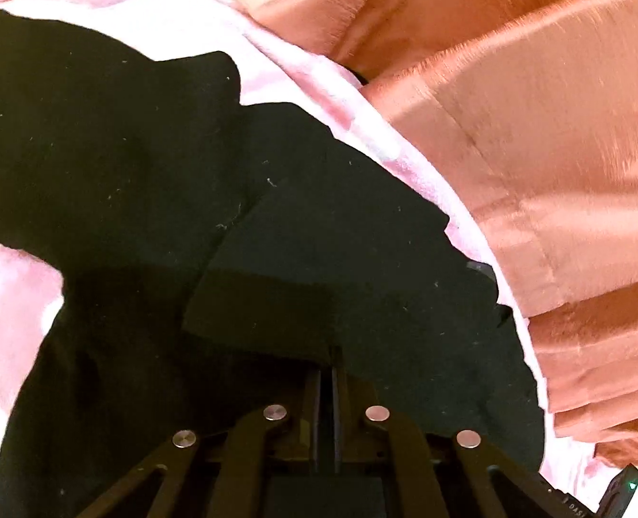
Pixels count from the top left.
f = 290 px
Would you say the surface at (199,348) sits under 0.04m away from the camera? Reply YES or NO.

NO

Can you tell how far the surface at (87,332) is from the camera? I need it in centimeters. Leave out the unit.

7.2

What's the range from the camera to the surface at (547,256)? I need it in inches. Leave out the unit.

9.0

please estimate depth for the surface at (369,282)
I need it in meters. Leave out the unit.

0.155

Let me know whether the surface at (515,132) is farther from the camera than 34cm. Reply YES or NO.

NO

